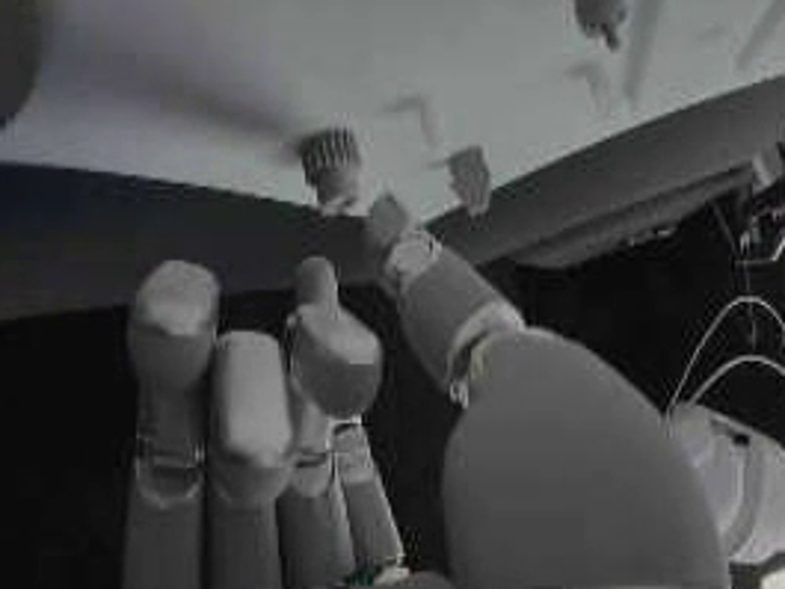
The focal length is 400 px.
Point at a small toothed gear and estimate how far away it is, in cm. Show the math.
Position in the image: (330, 158)
Opposite edges: (307, 180), (360, 162)
Size in pixels = sqrt((360 - 307)^2 + (180 - 162)^2) = 56 px
Actual size: about 2.0 cm
Depth = focal length * actual size / size in pixels = 400 * 2.0 / 56 = 14.3 cm
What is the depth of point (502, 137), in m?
0.192
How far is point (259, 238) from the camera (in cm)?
22.4
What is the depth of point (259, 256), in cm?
25.3
